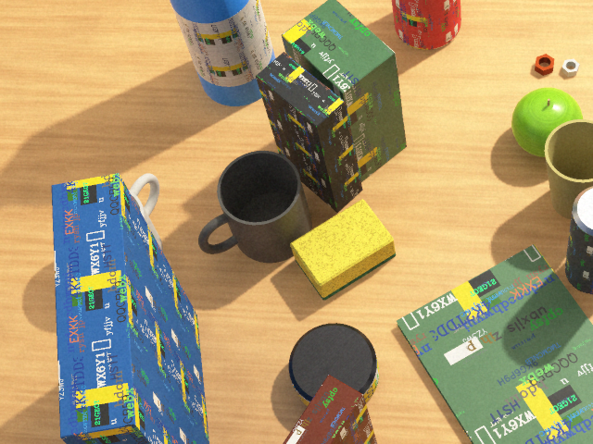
Prompt: Judging from the image, how far is the can seen at [334, 359] from pixel [373, 265], in m?
Response: around 0.12 metres

Prompt: Next, the distance between the sponge seen at [343, 249] and the box seen at [311, 130]. Give it in m.
Response: around 0.14 metres

Prompt: distance camera the box seen at [311, 130]
Give it in m.
Response: around 1.15 metres

Prompt: So how far away from us is the can seen at [334, 359] in this picture, in m?
Response: around 1.17 metres

